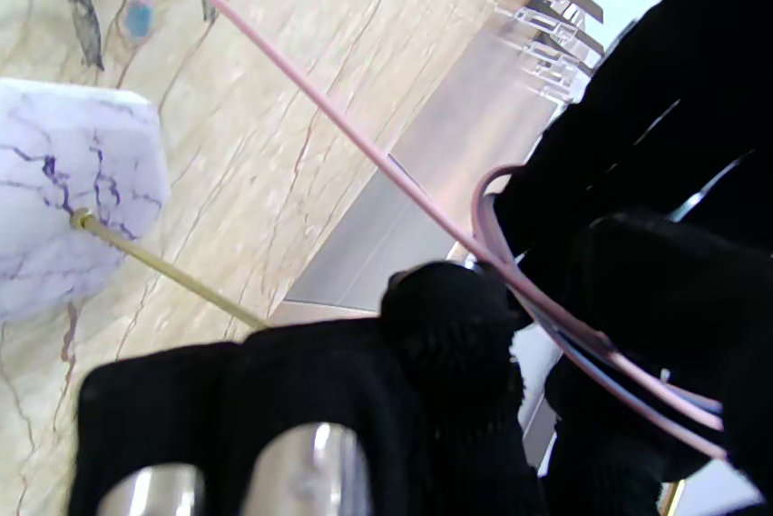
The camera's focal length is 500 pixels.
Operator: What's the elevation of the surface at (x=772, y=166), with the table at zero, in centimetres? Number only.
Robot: 20.2
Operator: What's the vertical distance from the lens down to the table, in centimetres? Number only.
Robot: 15.4
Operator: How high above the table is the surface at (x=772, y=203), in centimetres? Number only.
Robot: 20.7
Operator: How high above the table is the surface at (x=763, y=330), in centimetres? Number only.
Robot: 18.7
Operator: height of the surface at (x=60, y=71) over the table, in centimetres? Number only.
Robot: 0.0
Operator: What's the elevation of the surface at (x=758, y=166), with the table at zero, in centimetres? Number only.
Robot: 20.0
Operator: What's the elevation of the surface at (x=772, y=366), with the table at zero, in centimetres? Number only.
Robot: 18.8
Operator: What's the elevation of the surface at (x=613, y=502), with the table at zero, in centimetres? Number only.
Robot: 20.1
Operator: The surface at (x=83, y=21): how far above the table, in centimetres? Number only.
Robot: 0.0
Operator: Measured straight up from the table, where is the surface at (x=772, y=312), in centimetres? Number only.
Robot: 18.7
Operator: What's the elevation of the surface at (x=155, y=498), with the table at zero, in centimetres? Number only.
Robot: 13.6
